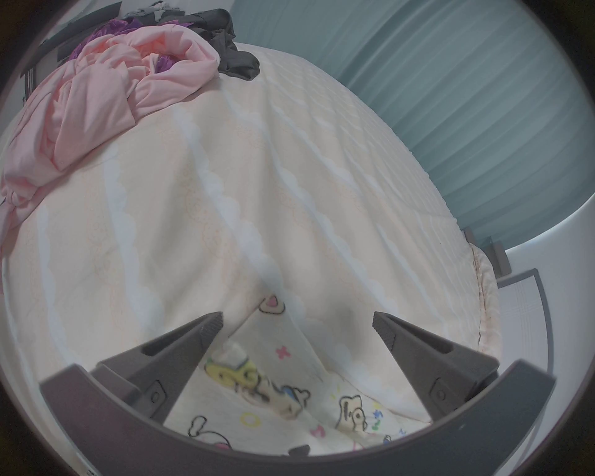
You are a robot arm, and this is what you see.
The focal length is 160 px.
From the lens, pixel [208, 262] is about 0.09 meters away.
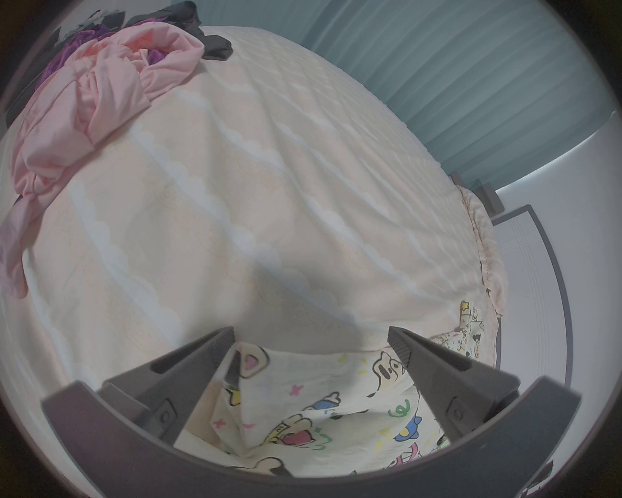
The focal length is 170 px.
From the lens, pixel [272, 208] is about 0.13 meters away.
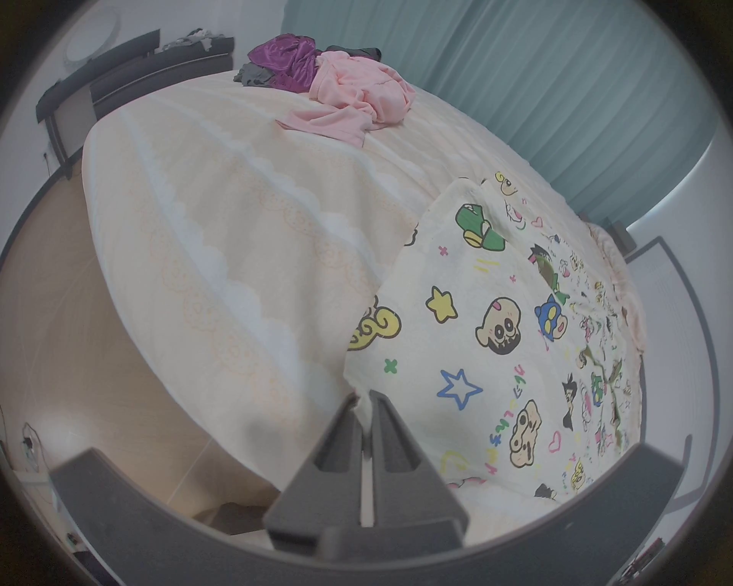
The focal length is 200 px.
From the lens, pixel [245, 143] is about 0.15 meters away.
